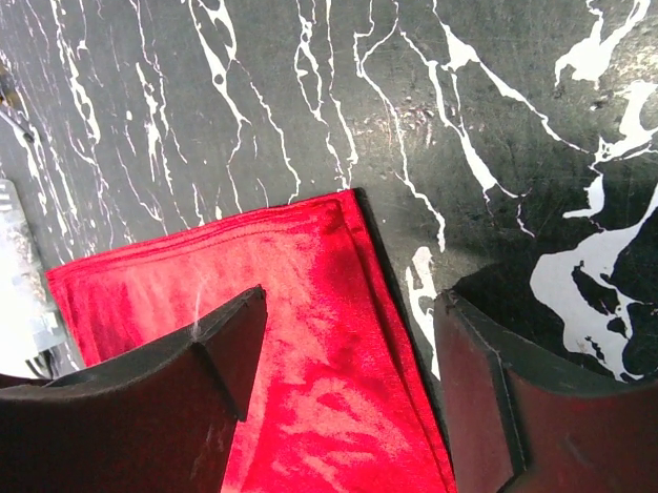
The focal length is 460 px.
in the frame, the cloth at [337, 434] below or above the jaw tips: Below.
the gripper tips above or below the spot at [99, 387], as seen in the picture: Above.
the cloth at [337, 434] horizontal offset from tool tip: 8 mm to the left.
